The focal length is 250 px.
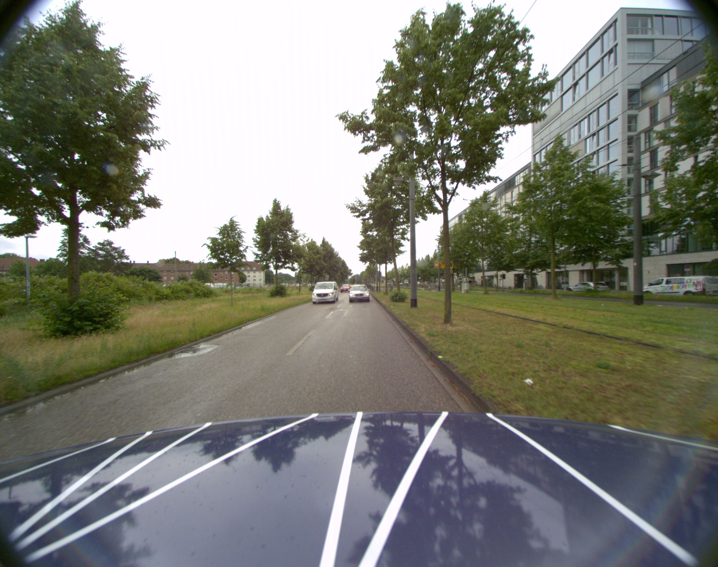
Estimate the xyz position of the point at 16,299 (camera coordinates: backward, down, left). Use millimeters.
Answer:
(-13865, 754, 18918)

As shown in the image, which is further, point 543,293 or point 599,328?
point 543,293

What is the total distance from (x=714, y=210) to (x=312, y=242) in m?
38.7

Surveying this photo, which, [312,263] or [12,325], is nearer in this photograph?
[12,325]

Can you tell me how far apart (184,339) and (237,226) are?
12581 millimetres

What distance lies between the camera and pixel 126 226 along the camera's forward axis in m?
9.83

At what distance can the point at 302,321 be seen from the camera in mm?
11773

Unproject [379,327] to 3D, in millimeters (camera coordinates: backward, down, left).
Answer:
(-9498, 1566, -699)

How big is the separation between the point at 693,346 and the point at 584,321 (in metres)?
3.48

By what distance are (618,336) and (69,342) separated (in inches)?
607

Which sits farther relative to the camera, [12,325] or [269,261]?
[269,261]

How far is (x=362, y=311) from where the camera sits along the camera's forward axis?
15461 millimetres

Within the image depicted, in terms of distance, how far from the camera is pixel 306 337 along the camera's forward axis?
8263mm

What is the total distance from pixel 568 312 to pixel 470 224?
54.3ft

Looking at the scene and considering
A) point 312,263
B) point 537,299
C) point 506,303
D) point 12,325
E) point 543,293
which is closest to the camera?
point 12,325

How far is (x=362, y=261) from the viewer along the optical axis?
130ft

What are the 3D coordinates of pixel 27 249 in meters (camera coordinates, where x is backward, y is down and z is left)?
(-14.41, -2.09, 19.00)

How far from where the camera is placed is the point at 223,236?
17670 mm

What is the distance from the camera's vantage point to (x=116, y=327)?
27.2ft

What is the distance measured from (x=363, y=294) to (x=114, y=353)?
16211 millimetres

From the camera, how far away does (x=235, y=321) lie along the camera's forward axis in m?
10.8

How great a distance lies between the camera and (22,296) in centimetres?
1480

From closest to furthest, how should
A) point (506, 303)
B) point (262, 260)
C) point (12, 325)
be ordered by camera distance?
point (12, 325) < point (506, 303) < point (262, 260)
